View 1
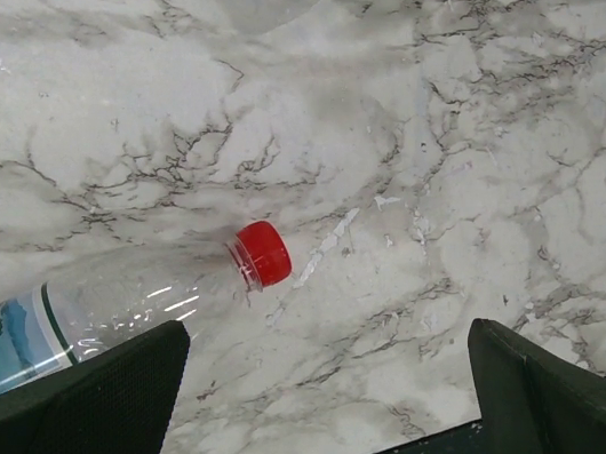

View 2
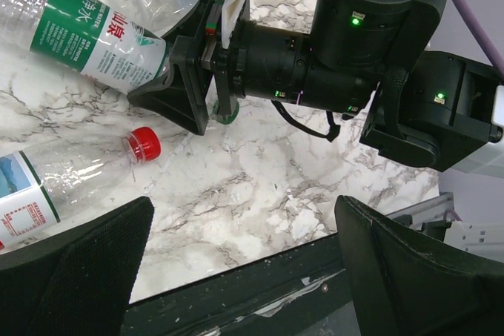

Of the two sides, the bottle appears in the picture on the left.
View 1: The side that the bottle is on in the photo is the left.
